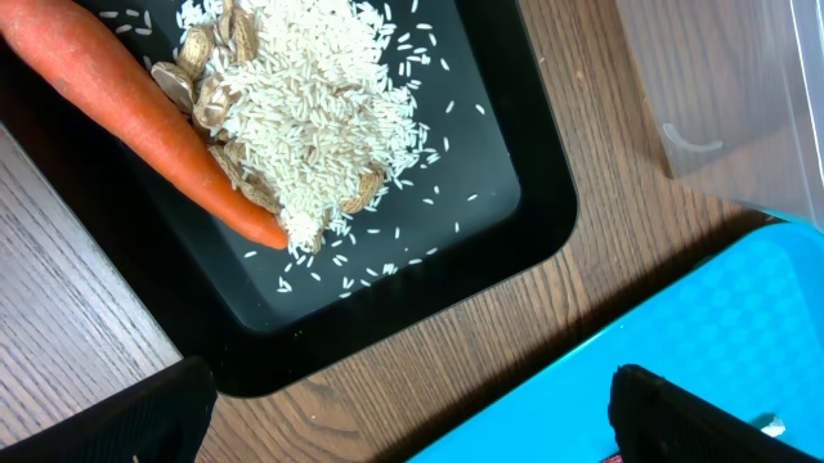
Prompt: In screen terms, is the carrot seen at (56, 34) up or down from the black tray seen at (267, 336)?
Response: Up.

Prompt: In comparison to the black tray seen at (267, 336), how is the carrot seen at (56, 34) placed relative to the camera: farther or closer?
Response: Closer.

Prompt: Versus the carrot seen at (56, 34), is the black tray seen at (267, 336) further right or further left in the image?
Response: Right.

